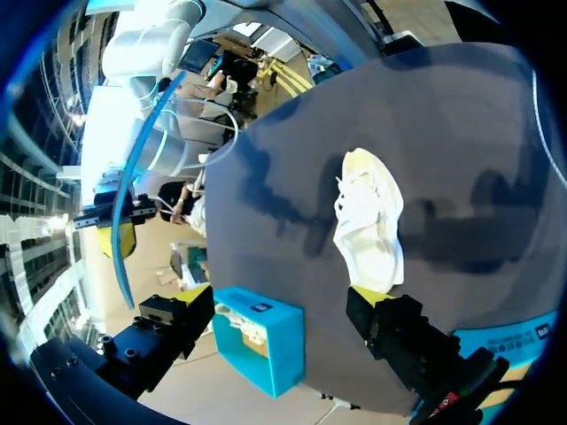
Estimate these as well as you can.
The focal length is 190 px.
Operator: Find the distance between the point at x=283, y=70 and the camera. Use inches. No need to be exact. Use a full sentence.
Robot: The camera is separated from the point at x=283, y=70 by 64 inches.
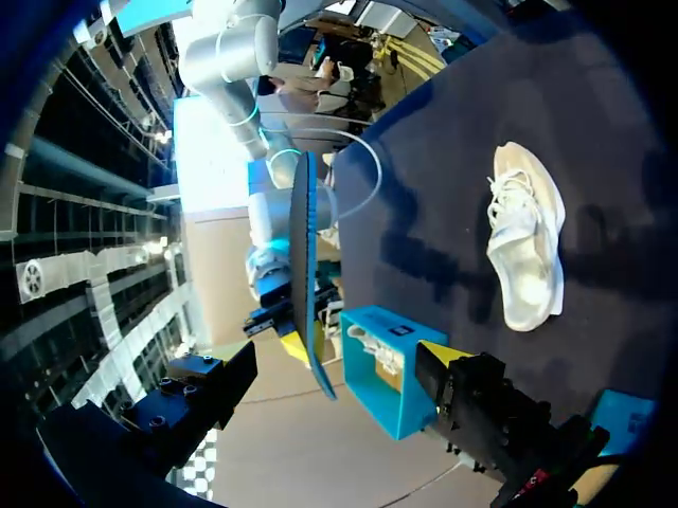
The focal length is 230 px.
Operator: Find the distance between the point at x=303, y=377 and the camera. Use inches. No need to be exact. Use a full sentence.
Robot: The camera is separated from the point at x=303, y=377 by 92 inches.
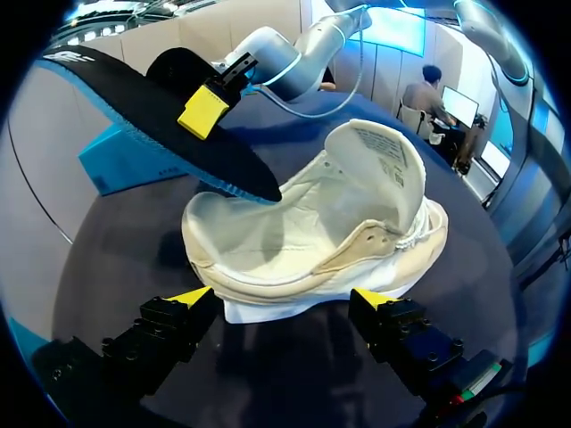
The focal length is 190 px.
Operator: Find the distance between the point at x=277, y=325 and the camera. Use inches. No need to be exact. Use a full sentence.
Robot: The camera is separated from the point at x=277, y=325 by 6 inches.
